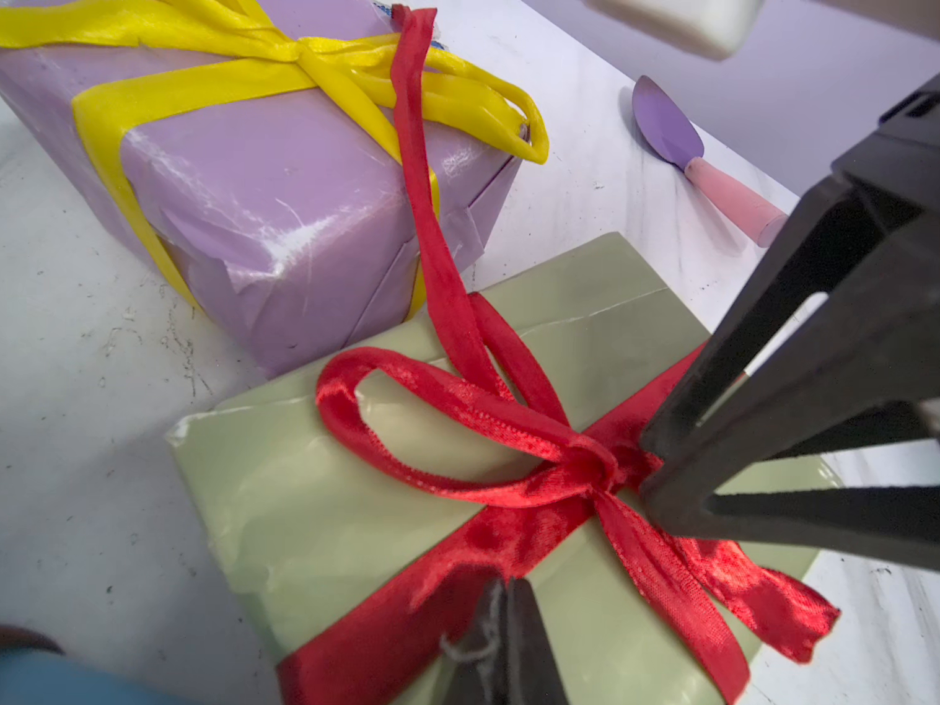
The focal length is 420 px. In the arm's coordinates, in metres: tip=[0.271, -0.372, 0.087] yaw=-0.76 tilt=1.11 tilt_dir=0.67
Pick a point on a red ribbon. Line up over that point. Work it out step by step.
Red ribbon: at (342, 677)
Where the gripper would land: (458, 632)
Error right in the picture ≈ -0.034 m
Error up in the picture ≈ -0.013 m
Picture right, in the arm's axes = (cos(yaw), sin(yaw)) = (cos(-0.76), sin(-0.76)) = (0.725, -0.689)
Picture up, in the arm's axes = (-sin(yaw), cos(yaw)) = (0.689, 0.725)
Move = error right · picture right + error up · picture up = -0.034 · (0.725, -0.689) + (-0.013) · (0.689, 0.725) = (-0.034, 0.014) m
Goal = tip + move = (0.271, -0.372) + (-0.034, 0.014) = (0.237, -0.358) m
Distance to move = √((-0.034)² + 0.014²) = 0.037 m
Lined up already (within 0.02 m)? 0.037 ≥ 0.02, so no
